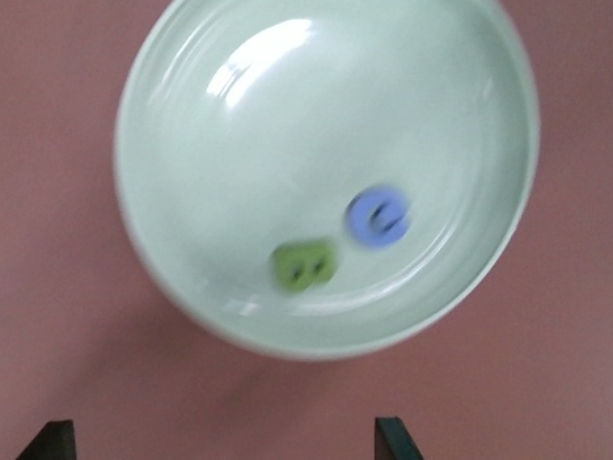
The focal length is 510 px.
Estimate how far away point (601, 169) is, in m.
0.27
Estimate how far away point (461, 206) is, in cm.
26.4
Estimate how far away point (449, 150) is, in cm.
25.9
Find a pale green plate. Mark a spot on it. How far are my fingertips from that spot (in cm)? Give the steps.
Where the fingertips would meet: pixel (224, 426), depth: about 16.4 cm
Pale green plate: pixel (176, 83), depth: about 24.1 cm
Forward = object depth - fingertip depth = 24.1 - 16.4 = 7.7 cm
Right of the fingertips: about -2.8 cm
Down from the fingertips: about -13.5 cm
Total distance = sqrt(forward^2 + right^2 + down^2) = sqrt(7.7^2 + (-2.8)^2 + (-13.5)^2) = 15.8 cm
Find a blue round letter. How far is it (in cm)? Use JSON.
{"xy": [377, 214], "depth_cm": 26.0}
